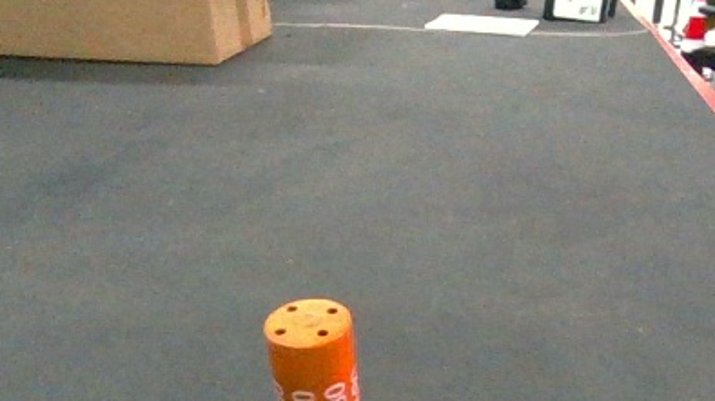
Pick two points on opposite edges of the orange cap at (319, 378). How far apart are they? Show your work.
Real size ≈ 4.3 cm
Opposite edges: (276, 388), (358, 371)
Apparent size = √((358 − 276)² + (388 − 371)²) = 84 px
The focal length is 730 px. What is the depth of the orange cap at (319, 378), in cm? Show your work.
Distance from the camera = focal length × real size ÷ apparent size = 730 × 4.3 ÷ 84 = 37.4 cm
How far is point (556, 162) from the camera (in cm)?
84.0
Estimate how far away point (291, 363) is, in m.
0.370
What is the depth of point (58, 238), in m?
0.642
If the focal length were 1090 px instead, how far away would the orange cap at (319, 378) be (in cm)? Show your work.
Distance from the camera = focal length × real size ÷ apparent size = 1090 × 4.3 ÷ 84 = 55.8 cm
